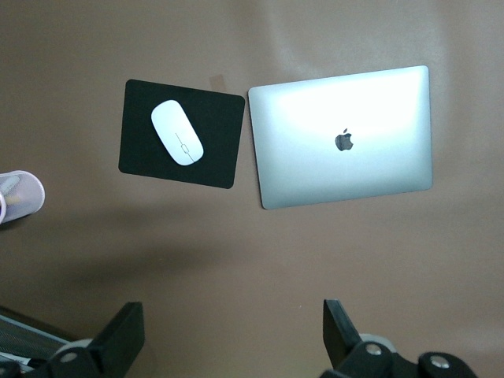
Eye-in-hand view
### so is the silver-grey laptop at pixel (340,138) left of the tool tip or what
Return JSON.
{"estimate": false}

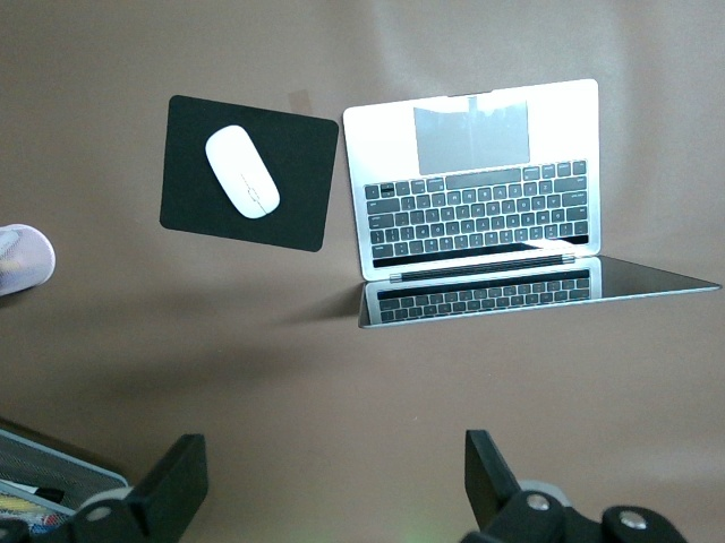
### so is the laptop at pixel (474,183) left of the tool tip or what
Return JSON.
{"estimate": false}

